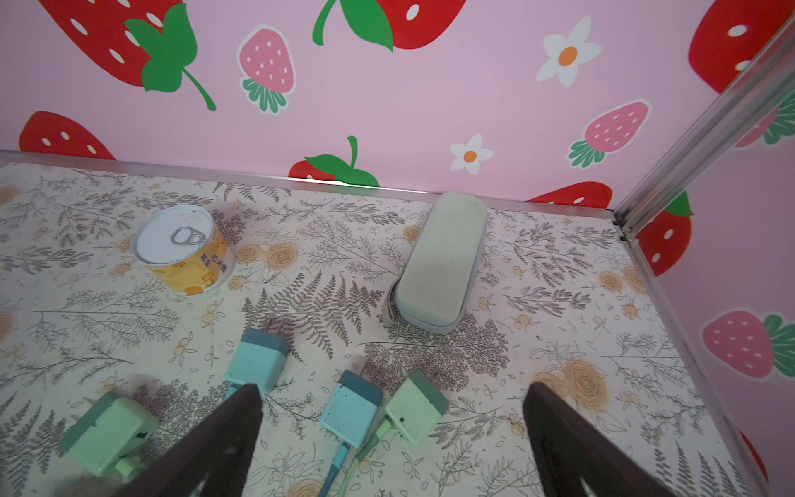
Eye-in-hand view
Query: The distance from the gripper fingertips to the pale green square plug located at x=107, y=430 is what?
Result: 10.8 in
